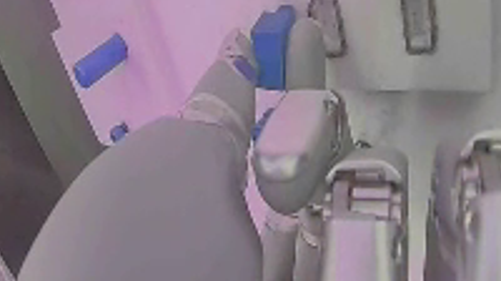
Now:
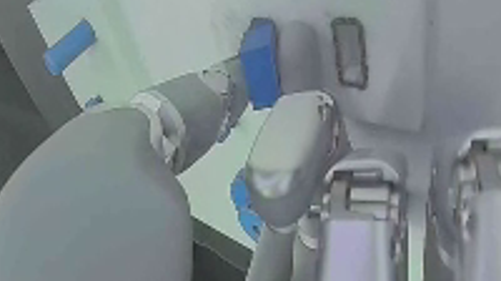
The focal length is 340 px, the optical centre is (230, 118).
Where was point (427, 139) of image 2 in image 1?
[494, 102]
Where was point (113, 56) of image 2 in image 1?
[146, 71]
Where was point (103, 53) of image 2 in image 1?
[134, 69]
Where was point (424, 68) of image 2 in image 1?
[491, 20]
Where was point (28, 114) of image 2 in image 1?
[36, 172]
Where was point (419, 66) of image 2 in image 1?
[487, 16]
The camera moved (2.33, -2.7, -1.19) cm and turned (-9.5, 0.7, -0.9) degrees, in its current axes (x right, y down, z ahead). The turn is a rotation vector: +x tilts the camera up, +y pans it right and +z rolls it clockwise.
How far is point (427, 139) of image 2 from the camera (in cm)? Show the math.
In image 1: (494, 102)
Lens distortion: too large to triangulate
Estimated depth: about 11.9 cm
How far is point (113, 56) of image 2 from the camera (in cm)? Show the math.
In image 1: (146, 71)
Lens distortion: too large to triangulate
Estimated depth: about 22.5 cm
